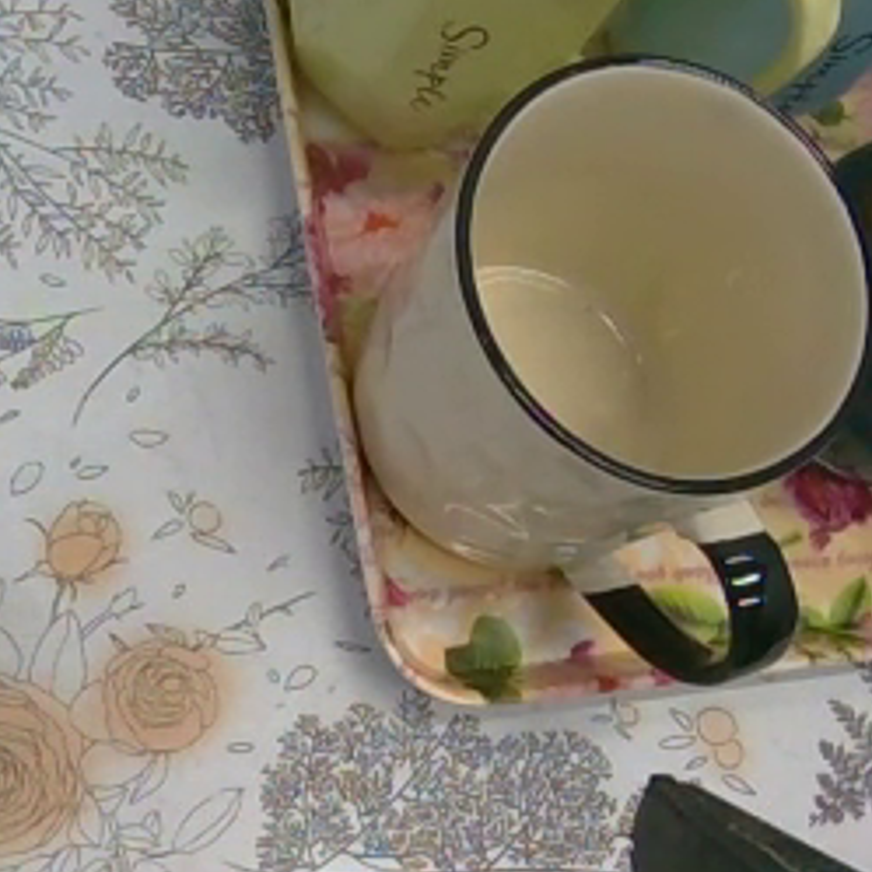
Would it be wrong to say the cream cup is in the left half of the picture?

Yes.

If only the left half of the picture were blacked out, would the cream cup be mostly blacked out too?

No.

